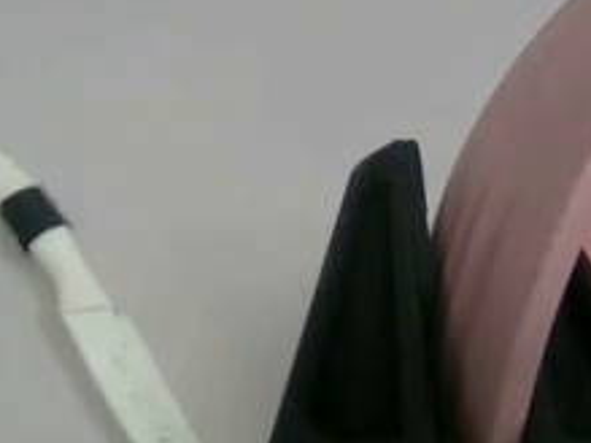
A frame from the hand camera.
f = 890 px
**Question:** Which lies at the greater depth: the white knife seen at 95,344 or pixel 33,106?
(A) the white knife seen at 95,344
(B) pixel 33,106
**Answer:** B

